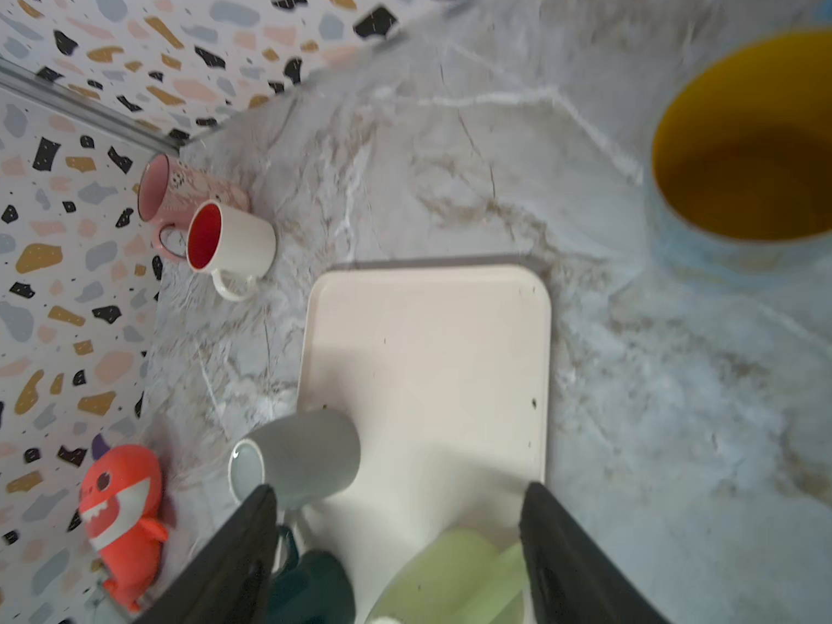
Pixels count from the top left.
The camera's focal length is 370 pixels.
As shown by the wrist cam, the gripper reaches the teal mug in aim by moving down.
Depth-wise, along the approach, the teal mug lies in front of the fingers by 0.120 m.
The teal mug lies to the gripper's left.
